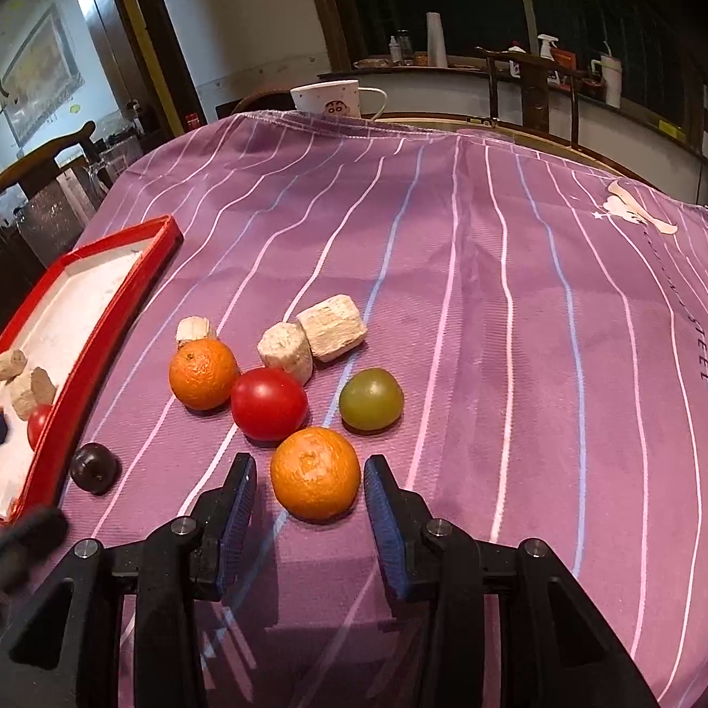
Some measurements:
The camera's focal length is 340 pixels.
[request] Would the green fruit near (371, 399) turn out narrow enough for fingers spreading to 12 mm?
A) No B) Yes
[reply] A
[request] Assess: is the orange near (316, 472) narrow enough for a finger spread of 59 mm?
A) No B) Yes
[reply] B
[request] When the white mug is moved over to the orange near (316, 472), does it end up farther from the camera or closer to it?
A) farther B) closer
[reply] B
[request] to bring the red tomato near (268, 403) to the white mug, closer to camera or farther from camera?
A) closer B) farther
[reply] B
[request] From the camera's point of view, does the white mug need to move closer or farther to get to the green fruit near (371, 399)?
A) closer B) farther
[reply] A
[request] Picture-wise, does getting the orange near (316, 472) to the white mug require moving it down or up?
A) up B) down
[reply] A
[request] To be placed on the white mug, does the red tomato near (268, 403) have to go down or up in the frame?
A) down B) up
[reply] B
